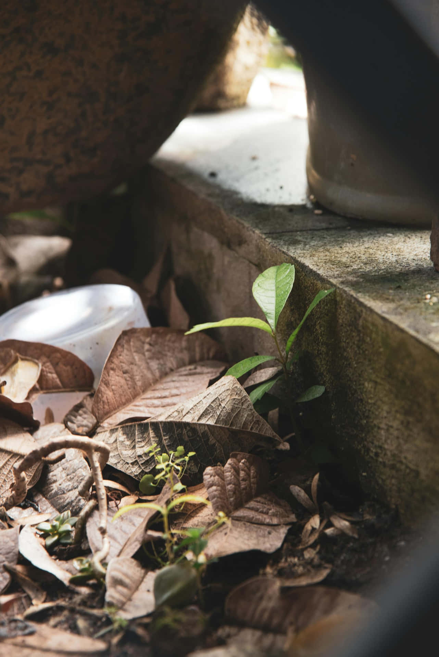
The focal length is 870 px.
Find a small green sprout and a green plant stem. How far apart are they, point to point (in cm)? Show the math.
Small green sprout: pixel (285, 355), depth ~ 62.9 cm
Green plant stem: pixel (290, 397), depth ~ 61.5 cm
Offset in the image plane ~ 2.9 cm
Depth offset = 62.9 - 61.5 = 1.4 cm
Total distance = sqrt(offset in the image plane**2 + depth offset**2) = sqrt(2.9**2 + 1.4**2) = 3.2 cm
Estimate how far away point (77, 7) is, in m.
0.74
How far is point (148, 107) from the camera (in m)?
0.86
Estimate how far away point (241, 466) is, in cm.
58.3
